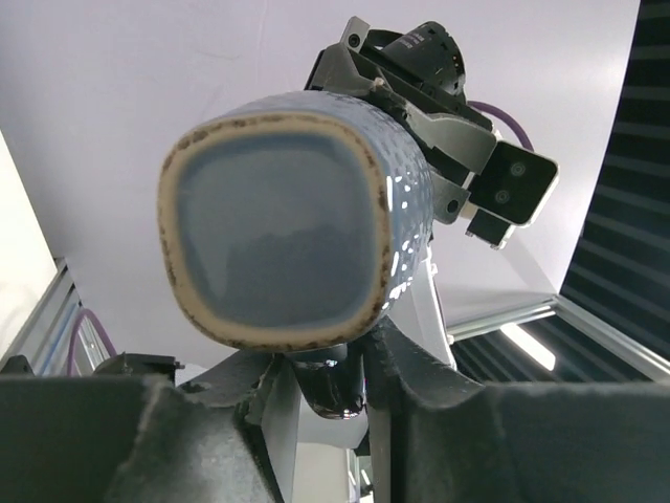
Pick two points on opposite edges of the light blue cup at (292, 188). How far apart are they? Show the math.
True span: about 4.5 cm
Edges: (278, 95), (317, 347)
Span in pixels = sqrt((317 - 278)^2 + (347 - 95)^2) = 255 px
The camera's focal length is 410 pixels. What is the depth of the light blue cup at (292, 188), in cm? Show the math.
Depth = focal length * true span / span in pixels = 410 * 4.5 / 255 = 7.2 cm
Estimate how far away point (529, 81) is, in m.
0.64
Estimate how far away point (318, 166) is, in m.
0.07
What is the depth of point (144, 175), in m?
0.56
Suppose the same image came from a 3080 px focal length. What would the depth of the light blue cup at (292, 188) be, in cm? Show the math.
Depth = focal length * true span / span in pixels = 3080 * 4.5 / 255 = 54.4 cm
